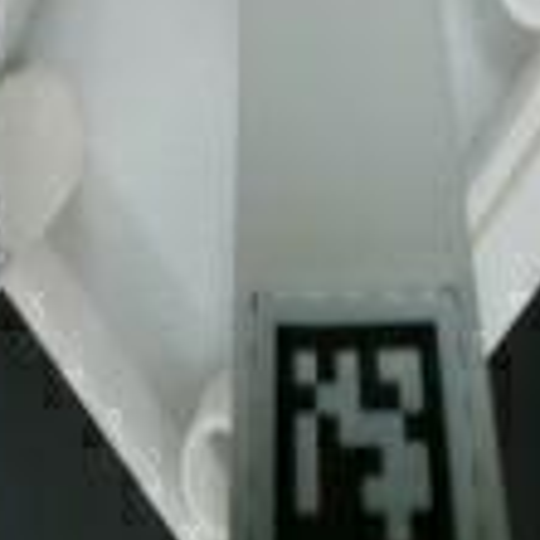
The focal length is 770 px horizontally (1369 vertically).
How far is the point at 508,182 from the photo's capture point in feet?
0.852

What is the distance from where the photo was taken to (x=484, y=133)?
27.6 centimetres

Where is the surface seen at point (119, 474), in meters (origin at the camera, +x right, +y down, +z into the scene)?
(-0.068, 0.052, 0.349)

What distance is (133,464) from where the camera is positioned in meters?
0.309

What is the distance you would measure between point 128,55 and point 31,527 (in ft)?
0.470

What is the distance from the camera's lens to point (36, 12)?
30.5cm

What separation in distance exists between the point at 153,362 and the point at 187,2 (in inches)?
3.47

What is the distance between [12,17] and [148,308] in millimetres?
81

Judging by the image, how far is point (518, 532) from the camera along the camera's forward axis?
315mm

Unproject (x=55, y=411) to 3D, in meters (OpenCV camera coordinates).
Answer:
(-0.095, 0.036, 0.349)

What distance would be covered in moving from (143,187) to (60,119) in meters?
0.034

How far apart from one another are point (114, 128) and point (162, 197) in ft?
0.078

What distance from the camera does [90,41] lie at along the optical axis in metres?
0.303

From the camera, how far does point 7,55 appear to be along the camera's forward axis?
11.99 inches

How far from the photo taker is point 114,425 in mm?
308

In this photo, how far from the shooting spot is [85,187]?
31.7 cm

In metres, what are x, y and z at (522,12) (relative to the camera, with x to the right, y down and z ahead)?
(0.080, -0.046, 0.242)

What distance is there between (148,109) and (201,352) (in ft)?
0.198
